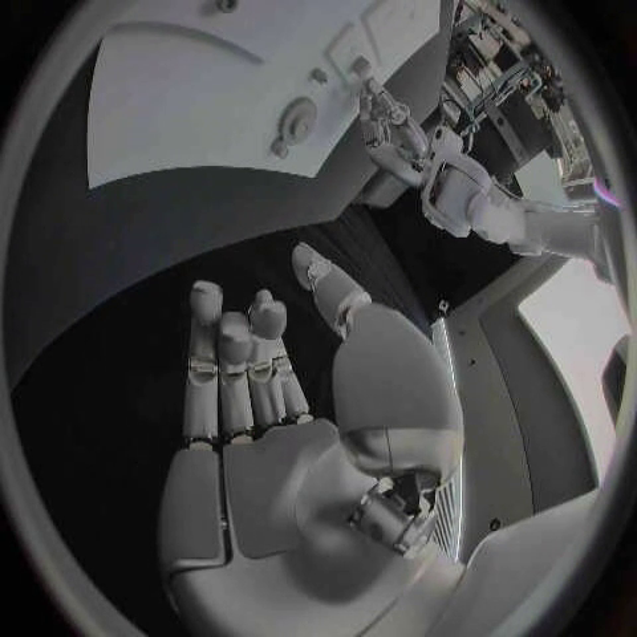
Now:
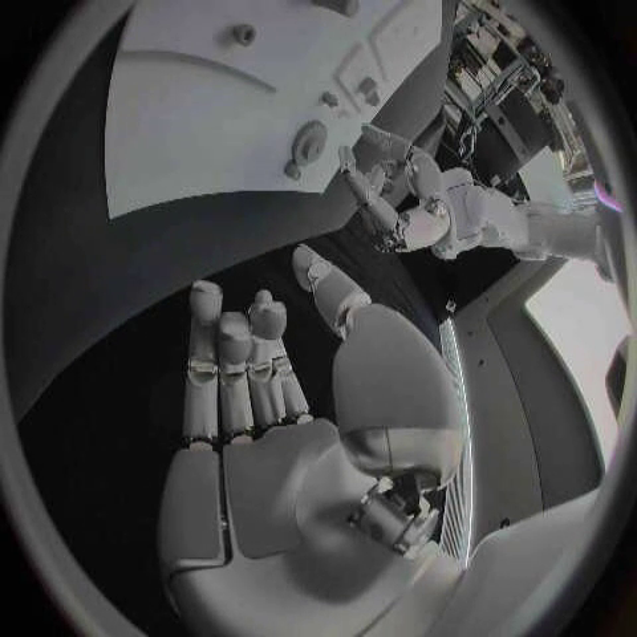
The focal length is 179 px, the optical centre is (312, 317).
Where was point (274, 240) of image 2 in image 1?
[262, 225]
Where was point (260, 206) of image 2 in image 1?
[246, 185]
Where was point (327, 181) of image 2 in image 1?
[318, 165]
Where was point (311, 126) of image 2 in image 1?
[300, 103]
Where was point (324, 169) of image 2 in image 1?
[314, 151]
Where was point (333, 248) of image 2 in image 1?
[325, 239]
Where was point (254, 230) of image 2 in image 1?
[240, 211]
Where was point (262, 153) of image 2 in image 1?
[247, 127]
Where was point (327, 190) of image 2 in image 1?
[318, 175]
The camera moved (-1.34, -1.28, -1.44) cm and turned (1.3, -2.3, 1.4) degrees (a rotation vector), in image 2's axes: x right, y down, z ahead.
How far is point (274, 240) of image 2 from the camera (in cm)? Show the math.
In image 1: (262, 225)
Lens distortion: too large to triangulate
Depth by eye ≈ 40.7 cm
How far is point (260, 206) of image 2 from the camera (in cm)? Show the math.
In image 1: (246, 185)
Lens distortion: too large to triangulate
Depth by eye ≈ 26.6 cm
